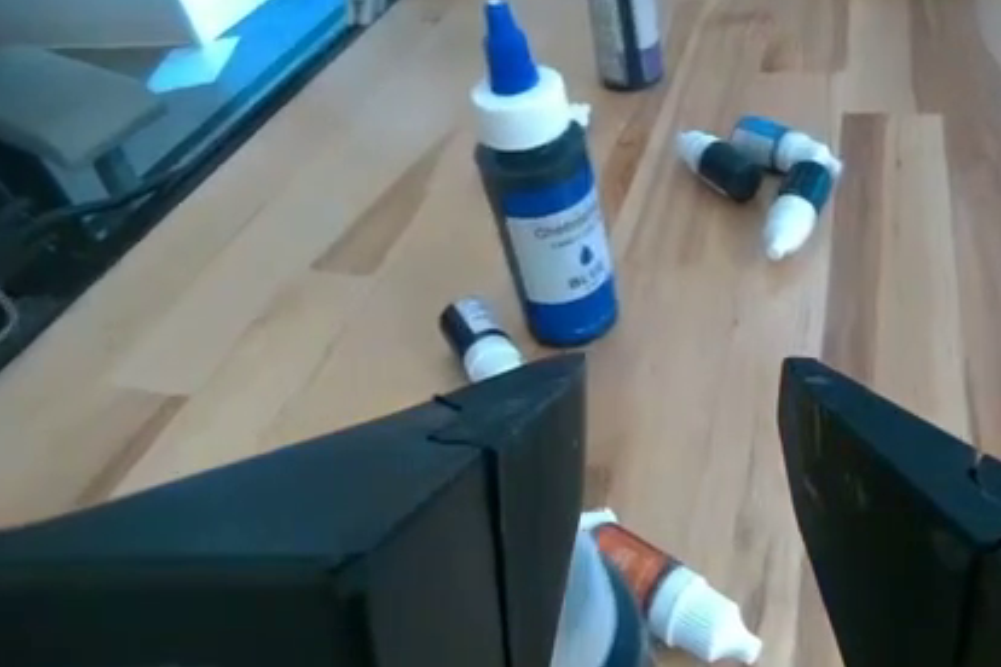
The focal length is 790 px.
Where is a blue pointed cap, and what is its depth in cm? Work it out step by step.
Position in the image: (511, 66)
Edge pixels: (504, 2), (515, 93)
Apparent size = √((515 − 504)² + (93 − 2)²) = 92 px
Actual size ≈ 2.5 cm
Depth = focal length × actual size ÷ apparent size = 790 × 2.5 ÷ 92 = 21.5 cm
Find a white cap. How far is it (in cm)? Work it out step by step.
Position in the image: (789, 218)
Edge pixels: (771, 259), (801, 198)
Apparent size = √((801 − 771)² + (259 − 198)²) = 68 px
Actual size ≈ 2.7 cm
Depth = focal length × actual size ÷ apparent size = 790 × 2.7 ÷ 68 = 31.4 cm
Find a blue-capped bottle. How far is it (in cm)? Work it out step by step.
Position in the image: (533, 146)
Edge pixels: (485, 181), (589, 163)
Apparent size = √((589 − 485)² + (181 − 163)²) = 106 px
Actual size ≈ 3.1 cm
Depth = focal length × actual size ÷ apparent size = 790 × 3.1 ÷ 106 = 23.1 cm
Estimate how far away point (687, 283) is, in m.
0.290
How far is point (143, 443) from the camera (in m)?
0.266
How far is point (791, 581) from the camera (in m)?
0.200
